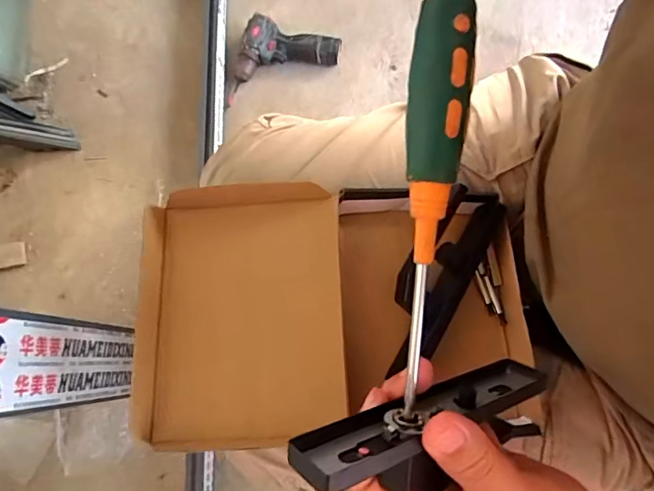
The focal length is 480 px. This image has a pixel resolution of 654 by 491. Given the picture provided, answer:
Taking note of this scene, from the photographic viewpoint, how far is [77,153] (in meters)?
1.001

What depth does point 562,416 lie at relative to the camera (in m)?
0.398

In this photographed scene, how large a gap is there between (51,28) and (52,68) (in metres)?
0.106

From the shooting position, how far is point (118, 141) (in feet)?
3.327

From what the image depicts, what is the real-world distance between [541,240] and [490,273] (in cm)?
5.0

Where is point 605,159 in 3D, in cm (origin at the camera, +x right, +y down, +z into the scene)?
(18.8, -5.8, 32.5)

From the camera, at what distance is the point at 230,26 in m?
1.040

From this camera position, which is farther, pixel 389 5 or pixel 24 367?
pixel 389 5

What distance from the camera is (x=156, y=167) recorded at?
3.272 ft

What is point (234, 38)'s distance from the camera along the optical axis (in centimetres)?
103.9

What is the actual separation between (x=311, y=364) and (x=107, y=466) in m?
0.687

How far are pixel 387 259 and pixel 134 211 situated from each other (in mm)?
722

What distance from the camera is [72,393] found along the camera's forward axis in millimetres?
425

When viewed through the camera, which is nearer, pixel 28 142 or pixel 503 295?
pixel 503 295

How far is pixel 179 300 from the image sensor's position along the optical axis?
381 mm

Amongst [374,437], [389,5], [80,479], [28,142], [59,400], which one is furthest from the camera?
[389,5]

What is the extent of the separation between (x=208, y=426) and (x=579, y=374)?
306 millimetres

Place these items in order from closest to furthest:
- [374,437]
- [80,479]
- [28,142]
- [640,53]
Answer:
[374,437] → [640,53] → [80,479] → [28,142]

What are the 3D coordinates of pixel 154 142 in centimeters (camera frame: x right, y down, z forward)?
(-36.1, -21.5, 100.8)

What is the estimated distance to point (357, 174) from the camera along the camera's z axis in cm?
43.3

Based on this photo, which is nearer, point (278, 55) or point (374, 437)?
point (374, 437)

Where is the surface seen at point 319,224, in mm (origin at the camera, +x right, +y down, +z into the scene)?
(-6, -17, 396)

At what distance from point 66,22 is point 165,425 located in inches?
42.61
